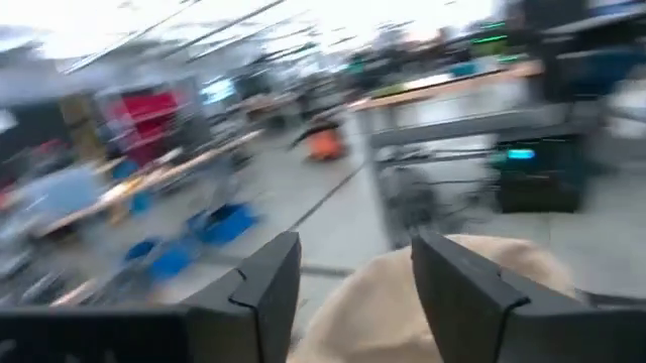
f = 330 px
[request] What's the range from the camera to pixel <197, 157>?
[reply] Somewhere near 260 centimeters.
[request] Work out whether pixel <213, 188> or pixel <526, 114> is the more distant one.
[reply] Probably pixel <213, 188>.
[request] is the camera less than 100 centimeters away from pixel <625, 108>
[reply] No.
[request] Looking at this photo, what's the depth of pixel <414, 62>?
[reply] The depth is 260 centimeters.
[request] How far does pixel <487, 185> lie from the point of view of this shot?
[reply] The depth is 231 centimeters.
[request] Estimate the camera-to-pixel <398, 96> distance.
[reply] I'd say 217 centimeters.
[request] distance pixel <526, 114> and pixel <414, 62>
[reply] Approximately 98 centimeters.
